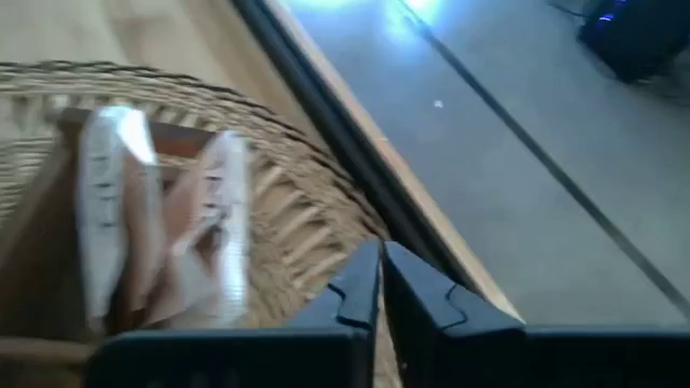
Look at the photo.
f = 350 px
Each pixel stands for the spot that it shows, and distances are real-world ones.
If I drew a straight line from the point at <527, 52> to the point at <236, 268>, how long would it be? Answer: About 2.423 m
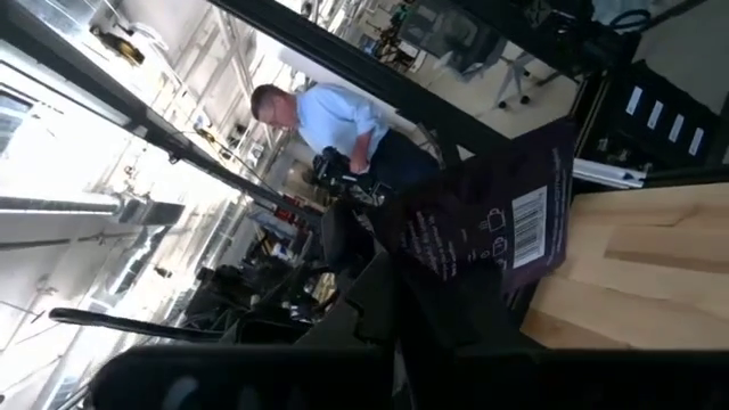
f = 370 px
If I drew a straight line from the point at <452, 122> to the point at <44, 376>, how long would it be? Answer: About 5.238 m
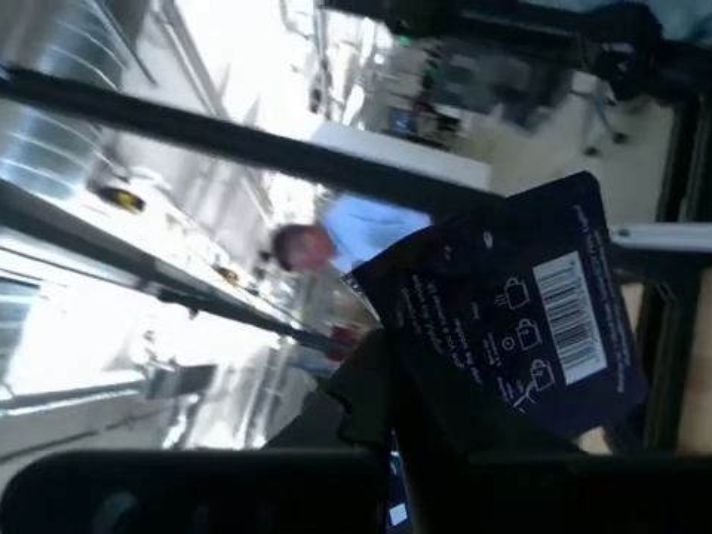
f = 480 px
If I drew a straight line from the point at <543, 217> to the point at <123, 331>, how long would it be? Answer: About 4.017 m
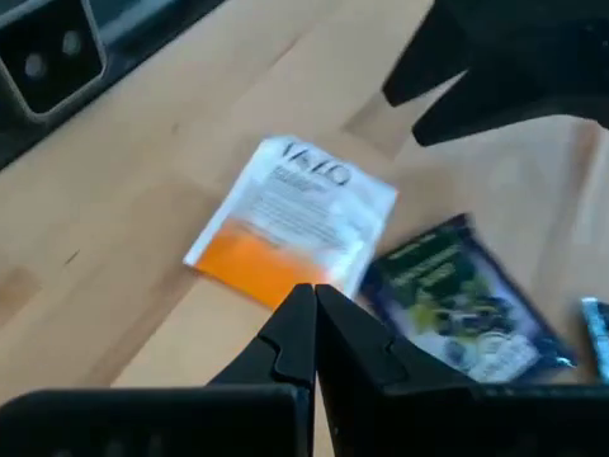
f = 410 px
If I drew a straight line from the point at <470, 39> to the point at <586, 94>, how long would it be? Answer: About 0.057 m
